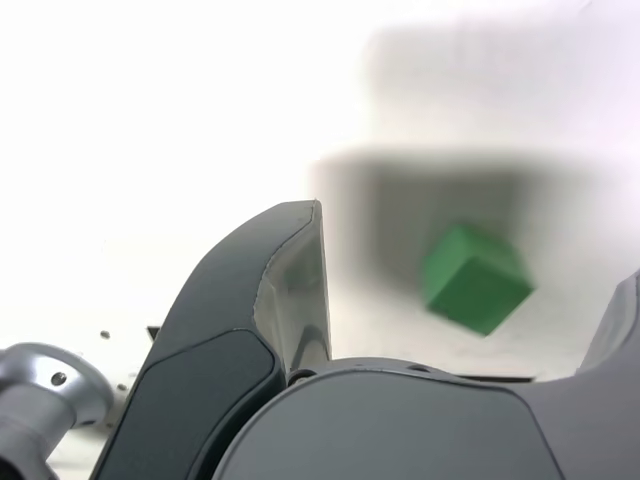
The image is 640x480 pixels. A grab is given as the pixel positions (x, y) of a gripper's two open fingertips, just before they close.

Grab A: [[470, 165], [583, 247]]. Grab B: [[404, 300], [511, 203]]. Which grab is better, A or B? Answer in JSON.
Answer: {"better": "B", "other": "misses"}

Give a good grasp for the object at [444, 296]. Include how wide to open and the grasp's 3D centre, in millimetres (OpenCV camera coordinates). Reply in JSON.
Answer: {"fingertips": [[394, 252], [536, 283]], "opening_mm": 83, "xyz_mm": [86, 16, 224]}

